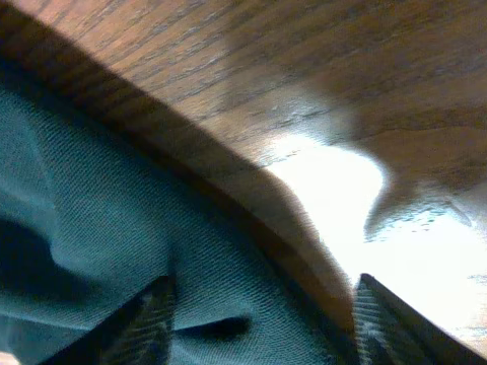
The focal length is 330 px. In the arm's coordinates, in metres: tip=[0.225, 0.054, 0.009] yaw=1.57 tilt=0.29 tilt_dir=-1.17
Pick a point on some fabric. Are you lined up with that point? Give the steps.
Fabric: pixel (72, 222)
Where the gripper would land: (269, 276)
Gap right in the picture ≈ -0.064 m
Gap up in the picture ≈ 0.012 m
Picture right, in the arm's axes = (cos(yaw), sin(yaw)) = (cos(1.57), sin(1.57)) = (0.001, 1.000)
Picture up, in the arm's axes = (-sin(yaw), cos(yaw)) = (-1.000, 0.001)
Move = gap right × picture right + gap up × picture up = -0.064 × (0.001, 1.000) + 0.012 × (-1.000, 0.001) = (-0.012, -0.064) m
Goal = tip + move = (0.225, 0.054) + (-0.012, -0.064) = (0.213, -0.010) m
Distance to move = √((-0.012)² + (-0.064)²) = 0.065 m
Lined up (within 0.02 m)? 0.065 ≥ 0.02, so no
